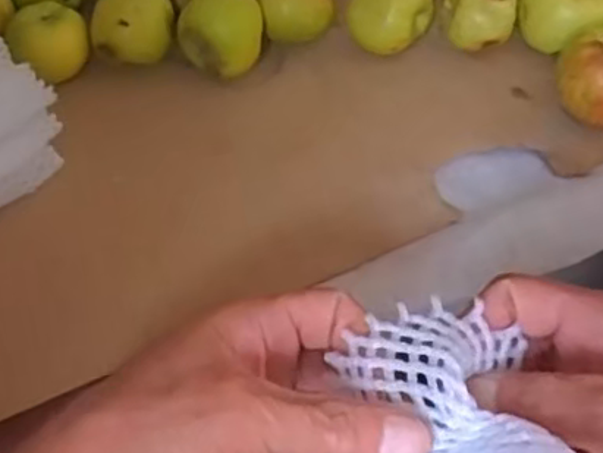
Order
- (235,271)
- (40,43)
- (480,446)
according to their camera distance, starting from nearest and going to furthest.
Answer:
(480,446) < (235,271) < (40,43)

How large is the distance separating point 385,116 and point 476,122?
6.1cm

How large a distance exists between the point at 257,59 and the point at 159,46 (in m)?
0.072

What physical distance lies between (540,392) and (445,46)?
37.3cm

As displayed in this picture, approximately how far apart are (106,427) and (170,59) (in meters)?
0.391

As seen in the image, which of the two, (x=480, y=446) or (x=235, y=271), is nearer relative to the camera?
(x=480, y=446)

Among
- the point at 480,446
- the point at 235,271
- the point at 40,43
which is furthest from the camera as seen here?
the point at 40,43

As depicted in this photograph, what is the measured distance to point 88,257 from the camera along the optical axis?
1.653 ft

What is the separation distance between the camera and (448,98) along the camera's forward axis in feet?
1.927

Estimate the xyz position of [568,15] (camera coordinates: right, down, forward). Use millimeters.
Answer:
(184, -147, 588)

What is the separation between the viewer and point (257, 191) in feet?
1.753

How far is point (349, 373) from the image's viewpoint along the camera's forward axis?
31.3cm

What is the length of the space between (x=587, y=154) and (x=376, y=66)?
0.154 metres

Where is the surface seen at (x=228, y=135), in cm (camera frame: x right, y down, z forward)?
(-5.0, -6.2, 56.1)

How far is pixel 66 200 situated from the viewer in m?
0.528

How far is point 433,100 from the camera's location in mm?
587

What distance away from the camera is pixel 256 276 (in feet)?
1.642

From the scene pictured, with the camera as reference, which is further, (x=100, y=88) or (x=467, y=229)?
(x=100, y=88)

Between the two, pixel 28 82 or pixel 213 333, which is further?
pixel 28 82

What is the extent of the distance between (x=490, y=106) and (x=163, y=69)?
0.235m

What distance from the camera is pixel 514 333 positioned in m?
0.326

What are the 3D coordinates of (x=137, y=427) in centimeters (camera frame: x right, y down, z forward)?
(-5.3, 6.5, 27.1)

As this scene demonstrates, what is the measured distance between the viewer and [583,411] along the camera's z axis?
0.282 meters
